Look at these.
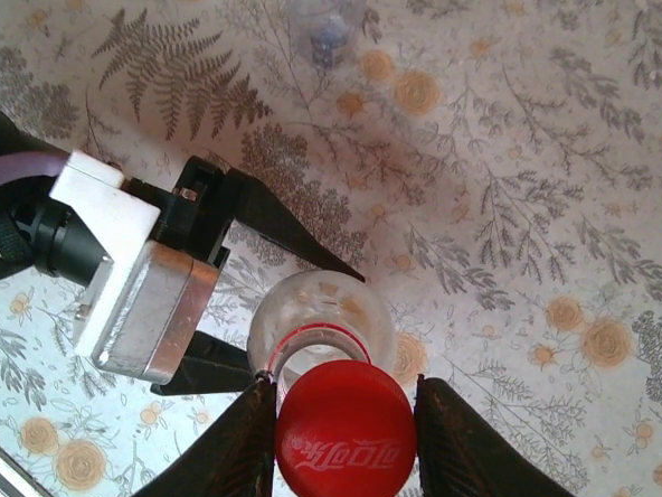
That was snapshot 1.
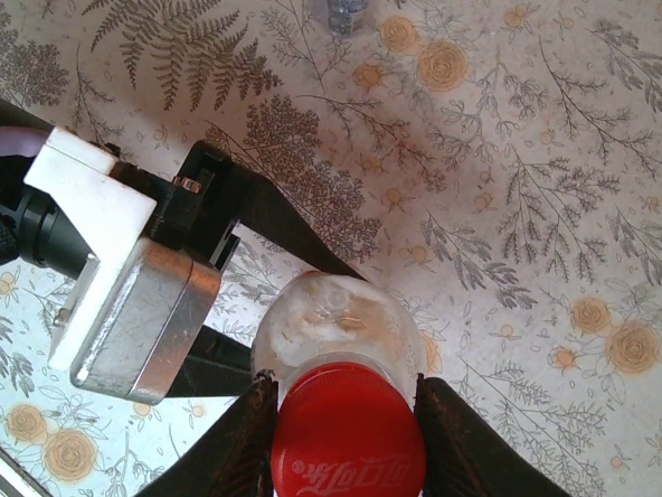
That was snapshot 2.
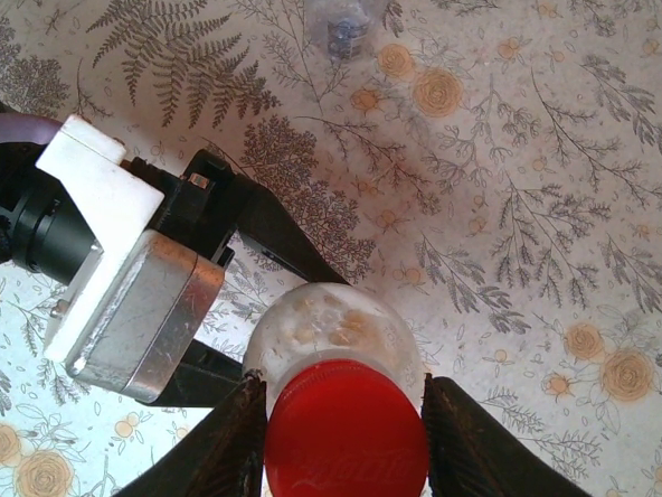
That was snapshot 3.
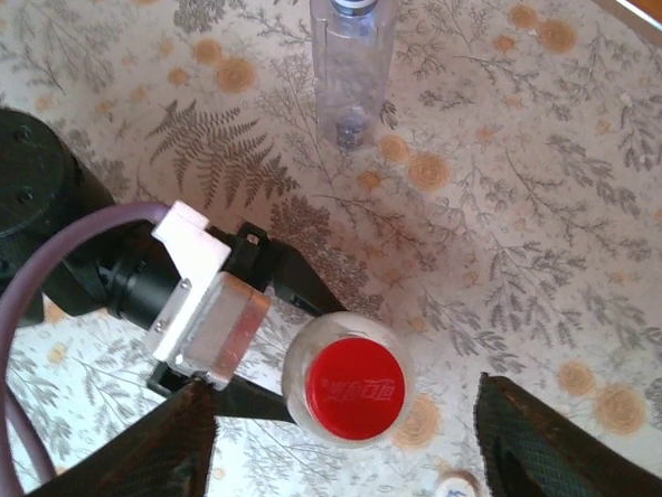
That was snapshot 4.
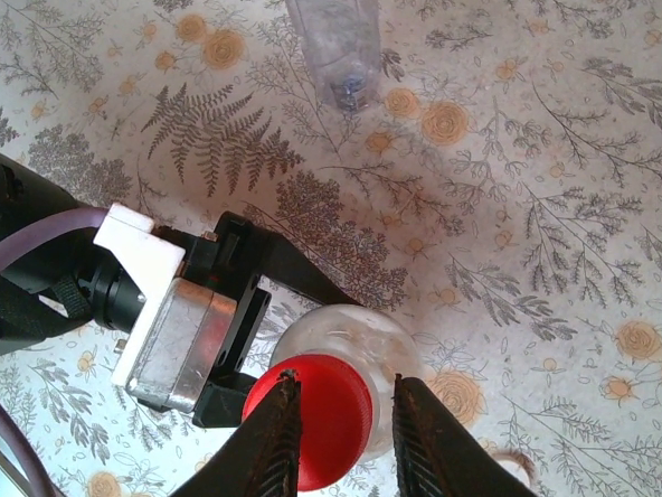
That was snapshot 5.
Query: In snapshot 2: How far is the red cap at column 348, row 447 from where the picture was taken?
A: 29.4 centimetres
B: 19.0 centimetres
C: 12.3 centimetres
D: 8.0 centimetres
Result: D
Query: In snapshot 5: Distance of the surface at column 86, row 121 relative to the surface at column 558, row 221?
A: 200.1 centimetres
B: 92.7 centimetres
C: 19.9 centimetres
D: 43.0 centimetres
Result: D
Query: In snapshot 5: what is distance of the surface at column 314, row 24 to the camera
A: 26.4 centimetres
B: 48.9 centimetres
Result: A
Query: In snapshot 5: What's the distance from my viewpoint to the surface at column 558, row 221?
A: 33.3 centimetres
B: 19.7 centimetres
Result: A
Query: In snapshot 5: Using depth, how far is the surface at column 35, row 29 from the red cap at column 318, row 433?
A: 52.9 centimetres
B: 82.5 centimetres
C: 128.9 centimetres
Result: A
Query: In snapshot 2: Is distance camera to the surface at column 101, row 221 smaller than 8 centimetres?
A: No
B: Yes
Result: A
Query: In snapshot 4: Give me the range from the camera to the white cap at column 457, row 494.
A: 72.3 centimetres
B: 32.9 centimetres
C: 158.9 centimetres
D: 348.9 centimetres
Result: B
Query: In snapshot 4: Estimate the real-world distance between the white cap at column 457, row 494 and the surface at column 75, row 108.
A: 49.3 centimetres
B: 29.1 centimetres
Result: A
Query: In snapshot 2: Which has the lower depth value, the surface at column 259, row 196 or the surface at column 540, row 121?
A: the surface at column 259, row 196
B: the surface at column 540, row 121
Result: A
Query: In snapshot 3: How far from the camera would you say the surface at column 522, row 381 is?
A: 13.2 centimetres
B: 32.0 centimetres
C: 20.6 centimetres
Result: B
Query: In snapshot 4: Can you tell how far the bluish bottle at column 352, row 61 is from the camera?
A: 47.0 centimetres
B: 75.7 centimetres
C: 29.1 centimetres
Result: C
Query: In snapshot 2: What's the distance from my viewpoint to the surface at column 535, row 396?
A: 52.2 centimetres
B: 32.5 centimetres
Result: B
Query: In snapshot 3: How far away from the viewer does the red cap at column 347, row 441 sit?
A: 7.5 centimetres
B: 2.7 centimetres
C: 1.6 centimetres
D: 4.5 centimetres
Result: A
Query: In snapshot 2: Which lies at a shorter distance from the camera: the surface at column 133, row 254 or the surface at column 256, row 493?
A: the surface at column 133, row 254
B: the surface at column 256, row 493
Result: B
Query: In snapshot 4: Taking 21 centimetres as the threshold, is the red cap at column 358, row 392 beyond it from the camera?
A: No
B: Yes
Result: A
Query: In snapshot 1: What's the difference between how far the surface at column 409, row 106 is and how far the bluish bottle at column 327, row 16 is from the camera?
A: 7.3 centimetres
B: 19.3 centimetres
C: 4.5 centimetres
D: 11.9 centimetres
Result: A
